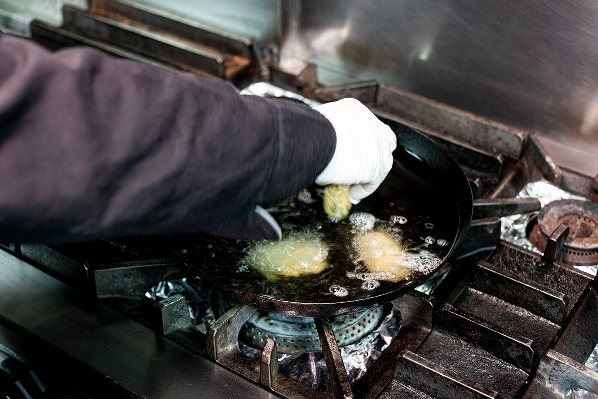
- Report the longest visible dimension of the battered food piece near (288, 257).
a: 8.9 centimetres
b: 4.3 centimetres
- a
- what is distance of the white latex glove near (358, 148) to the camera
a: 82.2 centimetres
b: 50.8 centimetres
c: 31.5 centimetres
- a
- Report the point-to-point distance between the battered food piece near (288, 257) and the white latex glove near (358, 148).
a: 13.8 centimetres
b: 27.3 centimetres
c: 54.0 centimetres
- a
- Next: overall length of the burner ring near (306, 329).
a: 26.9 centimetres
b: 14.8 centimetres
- b
